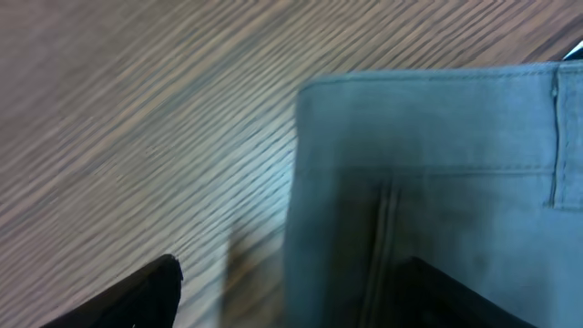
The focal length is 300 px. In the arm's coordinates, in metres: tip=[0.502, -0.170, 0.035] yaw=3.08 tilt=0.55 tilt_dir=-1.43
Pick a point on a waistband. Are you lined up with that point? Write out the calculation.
Waistband: pixel (488, 119)
Spot straight below the gripper: (298, 250)
Error right in the image ~ 0.076 m
Error up in the image ~ 0.054 m
Image right, in the arm's axes = (cos(yaw), sin(yaw)) = (cos(3.08), sin(3.08)) = (-0.998, 0.062)
Image up, in the arm's axes = (-sin(yaw), cos(yaw)) = (-0.062, -0.998)
Move = error right * image right + error up * image up = 0.076 * (-0.998, 0.062) + 0.054 * (-0.062, -0.998) = (-0.079, -0.049) m
New position = tip + move = (0.502, -0.170) + (-0.079, -0.049) = (0.423, -0.219) m
Distance to move = sqrt((-0.079)**2 + (-0.049)**2) = 0.093 m
Lined up (within 0.02 m)? 0.093 >= 0.02, so no
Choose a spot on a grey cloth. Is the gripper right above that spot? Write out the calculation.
Grey cloth: pixel (438, 179)
Spot straight below the gripper: (298, 250)
Error right in the image ~ 0.055 m
Error up in the image ~ 0.030 m
Image right, in the arm's axes = (cos(yaw), sin(yaw)) = (cos(3.08), sin(3.08)) = (-0.998, 0.062)
Image up, in the arm's axes = (-sin(yaw), cos(yaw)) = (-0.062, -0.998)
Move = error right * image right + error up * image up = 0.055 * (-0.998, 0.062) + 0.030 * (-0.062, -0.998) = (-0.057, -0.027) m
New position = tip + move = (0.502, -0.170) + (-0.057, -0.027) = (0.445, -0.197) m
Distance to move = sqrt((-0.057)**2 + (-0.027)**2) = 0.063 m
Lined up (within 0.02 m)? 0.063 >= 0.02, so no
